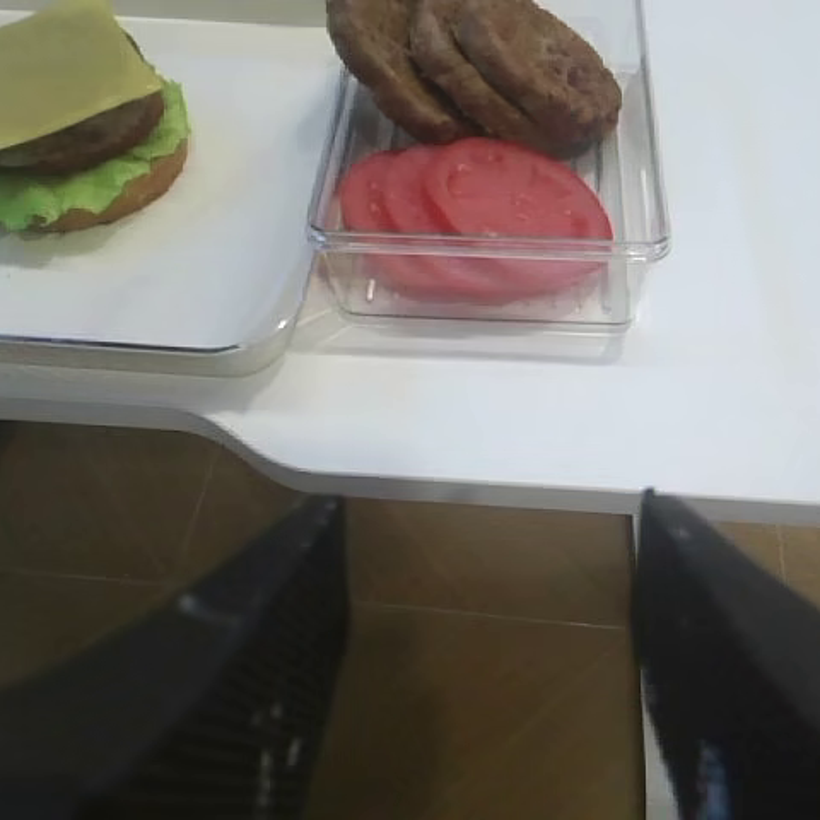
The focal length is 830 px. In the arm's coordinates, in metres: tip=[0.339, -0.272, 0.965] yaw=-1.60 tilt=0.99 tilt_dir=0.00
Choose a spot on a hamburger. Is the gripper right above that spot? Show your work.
Hamburger: pixel (65, 135)
Going straight down, the gripper lands at: (511, 762)
Gap right in the picture: about -0.177 m
Gap up in the picture: about 0.229 m
Picture right, in the arm's axes = (cos(yaw), sin(yaw)) = (cos(-1.60), sin(-1.60)) = (-0.029, -1.000)
Picture up, in the arm's axes = (-sin(yaw), cos(yaw)) = (1.000, -0.029)
Move = gap right * picture right + gap up * picture up = -0.177 * (-0.029, -1.000) + 0.229 * (1.000, -0.029) = (0.234, 0.170) m
Goal = tip + move = (0.339, -0.272) + (0.234, 0.170) = (0.573, -0.102) m
Distance to move = sqrt(0.234^2 + 0.170^2) = 0.289 m
Lined up (within 0.02 m)? 0.289 >= 0.02, so no
